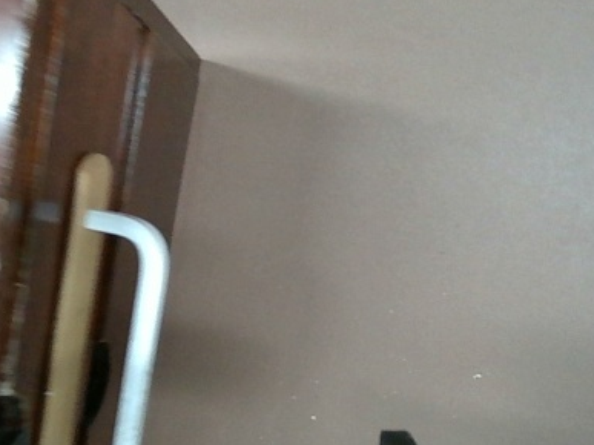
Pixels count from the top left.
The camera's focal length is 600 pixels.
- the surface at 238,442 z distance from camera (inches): 14.7
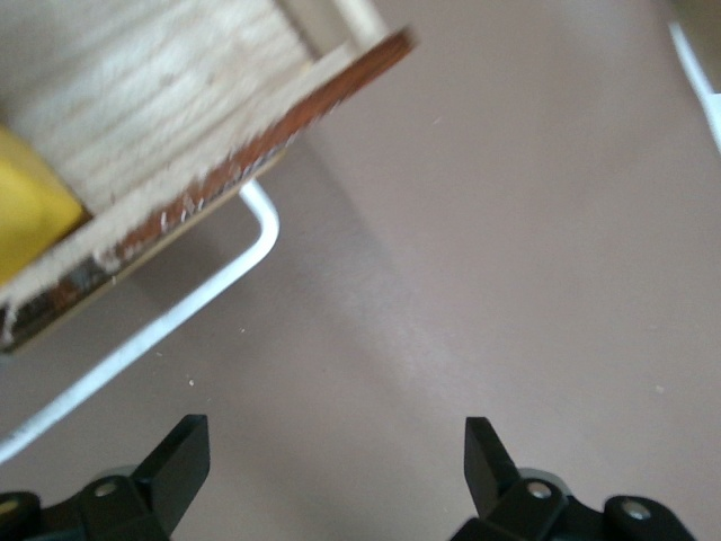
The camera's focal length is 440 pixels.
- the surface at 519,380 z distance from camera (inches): 17.1
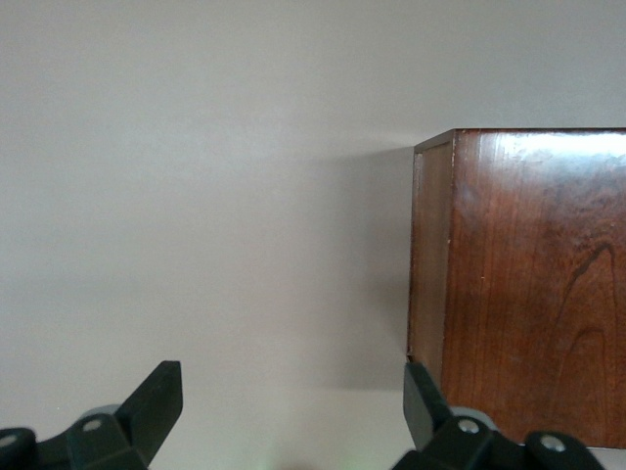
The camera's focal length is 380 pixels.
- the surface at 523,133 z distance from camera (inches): 14.6
